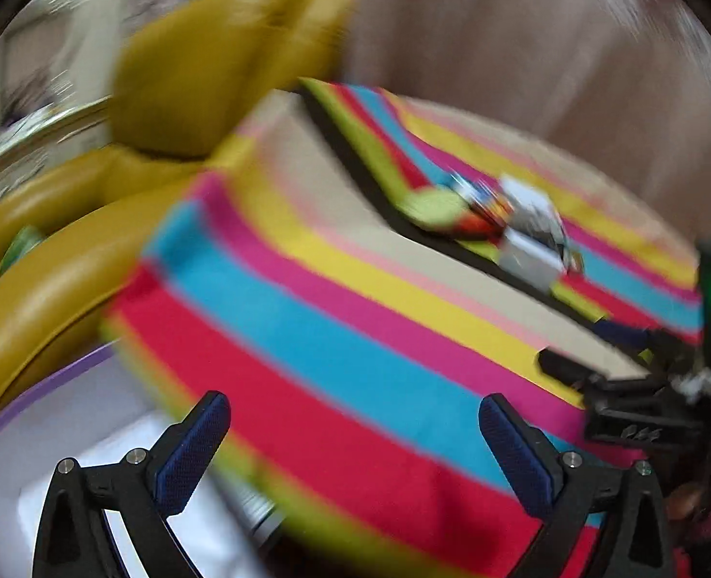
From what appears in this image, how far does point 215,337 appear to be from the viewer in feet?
0.684

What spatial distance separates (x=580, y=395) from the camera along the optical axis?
0.207 m

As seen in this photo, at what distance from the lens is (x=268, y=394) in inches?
7.15

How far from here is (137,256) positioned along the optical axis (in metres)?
0.244

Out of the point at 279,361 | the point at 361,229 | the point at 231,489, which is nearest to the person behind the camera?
the point at 231,489

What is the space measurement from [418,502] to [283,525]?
79 mm

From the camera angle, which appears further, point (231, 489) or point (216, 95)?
point (216, 95)

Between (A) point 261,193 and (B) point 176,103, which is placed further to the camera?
(B) point 176,103

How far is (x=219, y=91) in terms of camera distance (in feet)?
1.136

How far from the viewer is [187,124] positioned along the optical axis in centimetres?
37.6

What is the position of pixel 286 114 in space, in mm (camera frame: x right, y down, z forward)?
(-79, -201, 296)

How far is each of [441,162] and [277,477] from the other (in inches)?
20.22

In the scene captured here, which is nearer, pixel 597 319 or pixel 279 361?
pixel 279 361

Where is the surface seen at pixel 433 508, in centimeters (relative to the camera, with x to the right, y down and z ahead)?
(4.6, 12.8, 13.6)

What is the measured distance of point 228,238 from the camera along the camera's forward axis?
0.272 metres

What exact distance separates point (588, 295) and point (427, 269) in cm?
26.6

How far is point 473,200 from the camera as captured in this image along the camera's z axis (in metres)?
0.374

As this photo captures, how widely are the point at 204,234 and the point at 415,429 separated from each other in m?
0.247

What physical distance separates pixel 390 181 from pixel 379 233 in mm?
88

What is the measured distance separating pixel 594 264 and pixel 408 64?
0.495 metres

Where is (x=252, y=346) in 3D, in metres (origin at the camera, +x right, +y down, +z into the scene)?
(-0.076, 0.042, 0.208)

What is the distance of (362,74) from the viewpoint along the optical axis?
41.4 centimetres

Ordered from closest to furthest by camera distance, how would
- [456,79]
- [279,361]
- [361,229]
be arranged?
1. [279,361]
2. [361,229]
3. [456,79]
